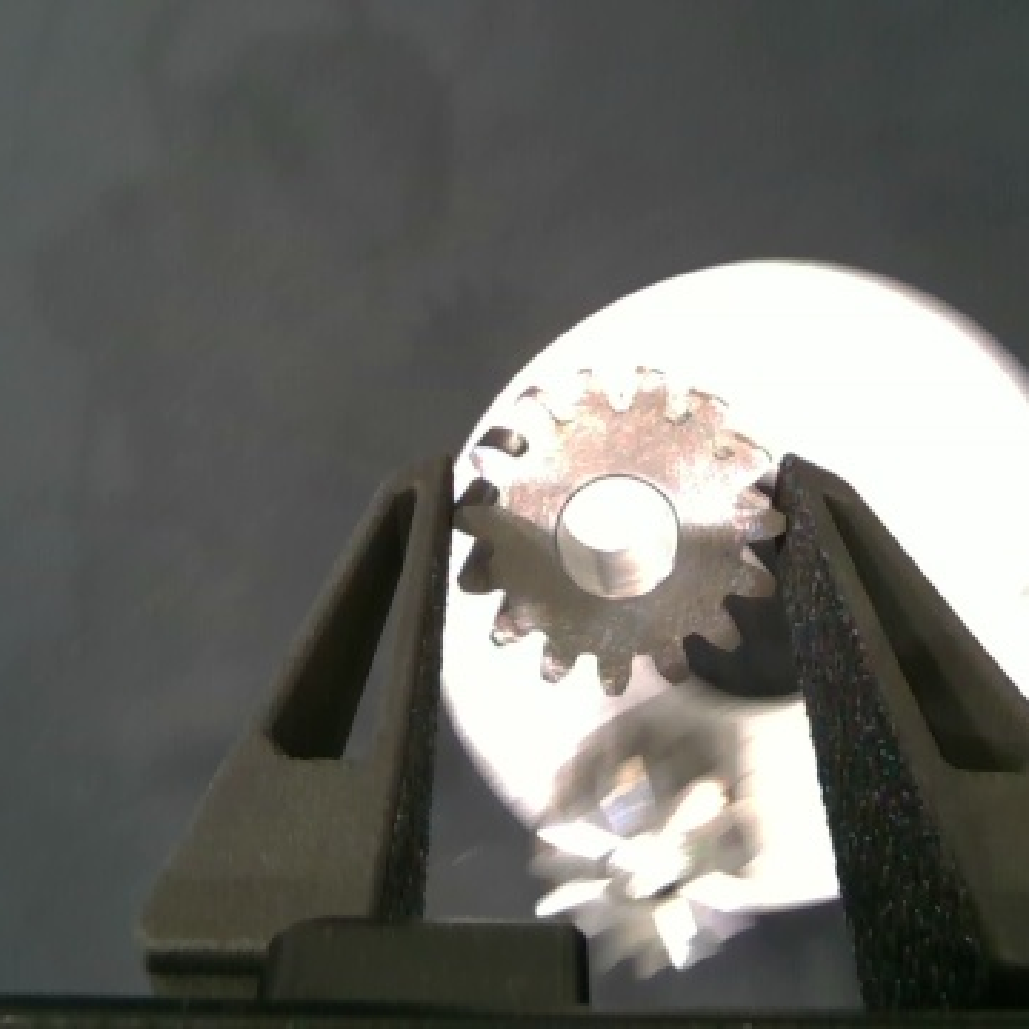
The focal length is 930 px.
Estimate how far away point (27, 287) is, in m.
0.213
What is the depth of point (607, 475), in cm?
11.6
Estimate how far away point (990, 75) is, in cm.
19.9
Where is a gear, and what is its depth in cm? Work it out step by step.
Pixel: (615, 544)
Edge pixels: (476, 538), (781, 524)
Span in pixels = sqrt((781 - 476)**2 + (538 - 524)**2) = 305 px
True span ~ 3.8 cm
Distance = focal length * true span / span in pixels = 930 * 3.8 / 305 = 11.6 cm
